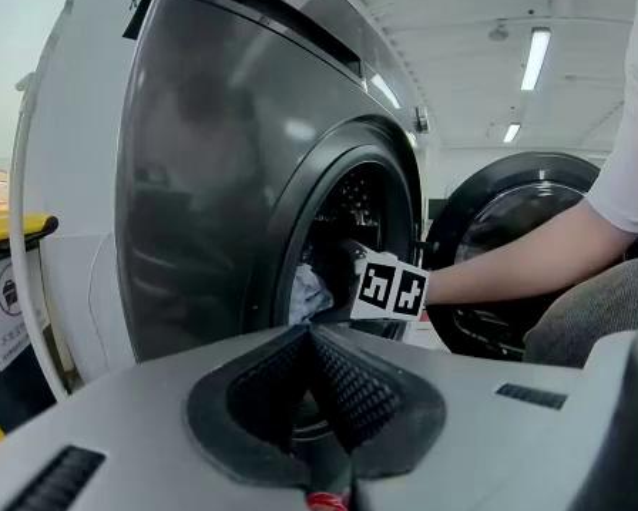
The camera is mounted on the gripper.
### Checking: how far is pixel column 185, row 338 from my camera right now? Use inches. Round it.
5in

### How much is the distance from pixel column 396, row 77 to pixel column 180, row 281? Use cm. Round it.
39cm

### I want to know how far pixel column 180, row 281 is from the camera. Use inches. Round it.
4in

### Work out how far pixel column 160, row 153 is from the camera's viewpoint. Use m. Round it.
0.08m

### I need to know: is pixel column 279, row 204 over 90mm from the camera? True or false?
True

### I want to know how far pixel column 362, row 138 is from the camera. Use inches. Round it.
9in

